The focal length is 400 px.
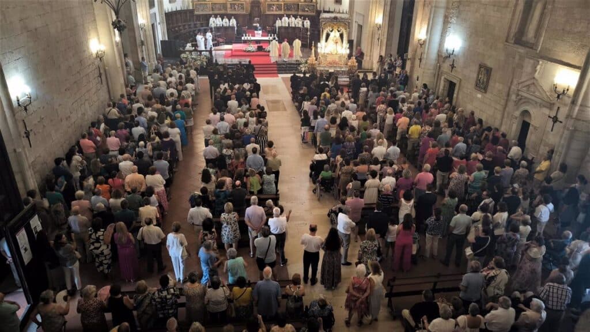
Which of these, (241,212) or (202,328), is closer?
(202,328)

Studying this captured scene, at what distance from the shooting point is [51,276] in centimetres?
757

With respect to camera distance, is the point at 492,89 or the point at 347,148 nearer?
the point at 347,148

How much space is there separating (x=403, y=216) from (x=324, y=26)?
1691 centimetres

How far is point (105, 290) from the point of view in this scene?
6270 millimetres

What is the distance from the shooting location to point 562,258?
6605 millimetres

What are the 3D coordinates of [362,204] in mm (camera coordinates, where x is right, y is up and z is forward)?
(1442, -816, 8617)

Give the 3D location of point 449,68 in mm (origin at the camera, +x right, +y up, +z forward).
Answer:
(6166, 3884, 16188)

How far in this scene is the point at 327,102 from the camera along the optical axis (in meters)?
14.9

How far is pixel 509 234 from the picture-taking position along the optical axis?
766 centimetres

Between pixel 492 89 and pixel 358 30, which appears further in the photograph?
pixel 358 30

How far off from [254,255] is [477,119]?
9471 mm

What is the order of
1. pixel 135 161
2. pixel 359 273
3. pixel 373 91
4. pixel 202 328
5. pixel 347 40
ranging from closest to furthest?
pixel 202 328
pixel 359 273
pixel 135 161
pixel 373 91
pixel 347 40

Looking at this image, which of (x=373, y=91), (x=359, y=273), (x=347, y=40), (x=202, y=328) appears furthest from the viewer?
(x=347, y=40)

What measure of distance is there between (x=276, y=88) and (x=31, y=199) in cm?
1491

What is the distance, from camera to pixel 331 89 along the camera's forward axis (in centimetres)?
1587

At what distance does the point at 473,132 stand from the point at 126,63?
14867 millimetres

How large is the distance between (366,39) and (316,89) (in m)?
9.24

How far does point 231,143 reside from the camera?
35.2ft

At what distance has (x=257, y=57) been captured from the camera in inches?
1045

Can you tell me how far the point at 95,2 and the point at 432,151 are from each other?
13046 millimetres

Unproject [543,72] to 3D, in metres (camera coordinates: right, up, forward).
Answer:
(6.72, 2.54, 10.97)

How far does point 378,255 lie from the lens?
7371mm
